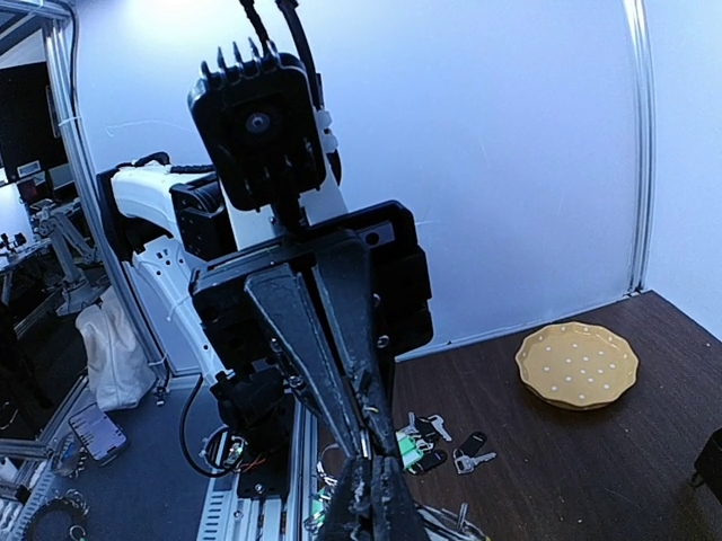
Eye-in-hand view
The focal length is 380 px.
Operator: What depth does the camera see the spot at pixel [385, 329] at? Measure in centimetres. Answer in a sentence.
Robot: The camera is separated from the spot at pixel [385, 329] by 16.2 centimeters.
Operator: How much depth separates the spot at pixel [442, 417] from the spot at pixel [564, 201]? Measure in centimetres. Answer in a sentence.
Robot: Compared with the spot at pixel [442, 417], the spot at pixel [564, 201] is farther from the lens by 12.7 centimeters.
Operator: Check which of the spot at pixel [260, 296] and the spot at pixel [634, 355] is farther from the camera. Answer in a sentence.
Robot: Between the spot at pixel [634, 355] and the spot at pixel [260, 296], the one that lies farther from the camera is the spot at pixel [634, 355].
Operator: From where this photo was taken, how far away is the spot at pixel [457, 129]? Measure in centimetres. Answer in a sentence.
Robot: The spot at pixel [457, 129] is at a depth of 57.0 centimeters.
